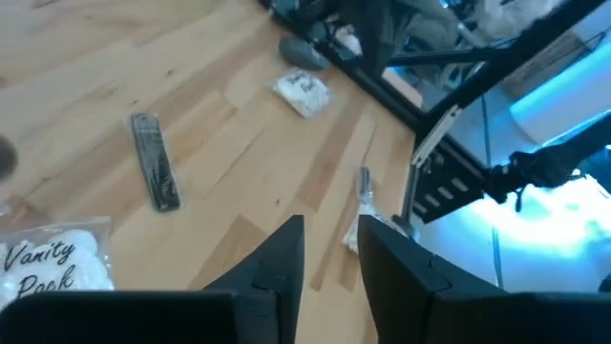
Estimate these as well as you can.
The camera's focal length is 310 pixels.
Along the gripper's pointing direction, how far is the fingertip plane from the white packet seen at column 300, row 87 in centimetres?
44.9 cm
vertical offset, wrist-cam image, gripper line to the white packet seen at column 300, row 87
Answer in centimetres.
up: 1.6 cm
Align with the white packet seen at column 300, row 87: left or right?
left
